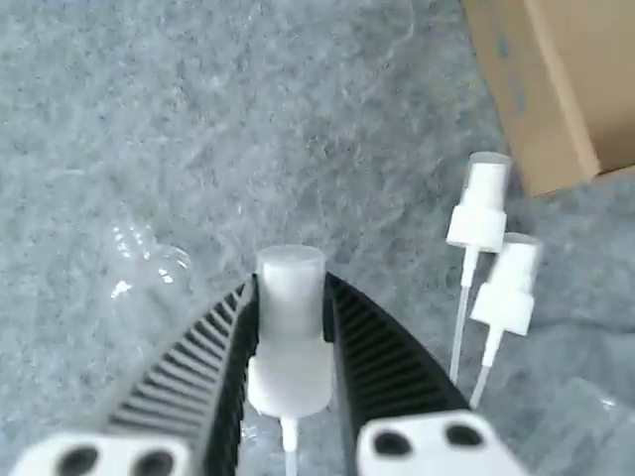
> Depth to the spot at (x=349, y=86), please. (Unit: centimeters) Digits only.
24.3
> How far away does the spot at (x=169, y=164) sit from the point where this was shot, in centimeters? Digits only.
24.7
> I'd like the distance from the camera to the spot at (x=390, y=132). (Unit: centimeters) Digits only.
24.1
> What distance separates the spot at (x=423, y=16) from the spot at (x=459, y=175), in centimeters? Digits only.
8.8
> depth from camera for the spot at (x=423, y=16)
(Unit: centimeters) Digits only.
24.2
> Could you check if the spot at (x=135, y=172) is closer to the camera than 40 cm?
yes
